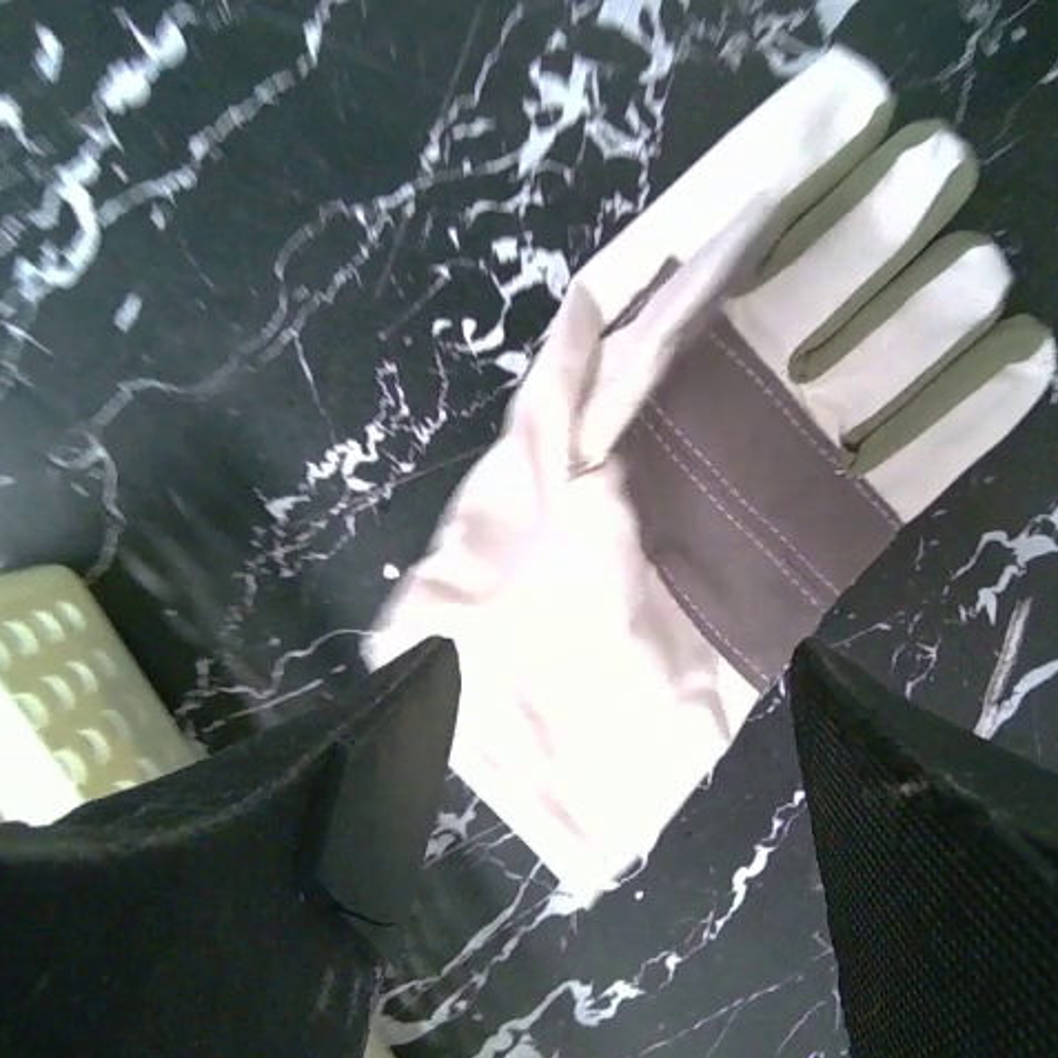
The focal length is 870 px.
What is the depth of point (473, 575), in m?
0.268
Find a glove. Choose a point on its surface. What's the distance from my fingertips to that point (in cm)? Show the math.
Where the fingertips would meet: pixel (625, 656), depth: about 14.9 cm
Glove: pixel (706, 460), depth: about 27.6 cm
Forward = object depth - fingertip depth = 27.6 - 14.9 = 12.7 cm
Right of the fingertips: about 2.3 cm
Down from the fingertips: about -4.5 cm
Straight-line distance = sqrt(forward^2 + right^2 + down^2) = sqrt(12.7^2 + 2.3^2 + (-4.5)^2) = 13.7 cm
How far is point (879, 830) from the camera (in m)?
0.098
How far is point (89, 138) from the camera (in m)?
0.236
